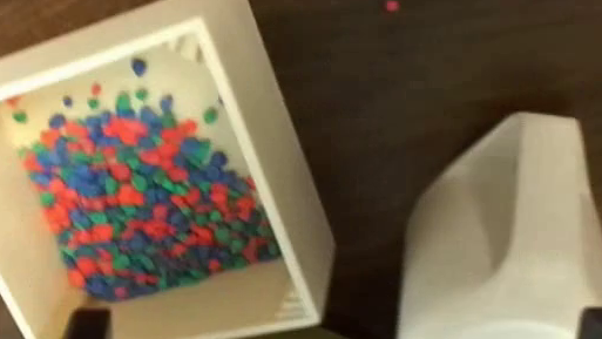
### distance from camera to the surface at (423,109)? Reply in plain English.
About 366 mm from the camera.

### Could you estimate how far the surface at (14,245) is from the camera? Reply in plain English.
Looks like 385 mm.

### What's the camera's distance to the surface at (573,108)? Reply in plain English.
About 355 mm from the camera.

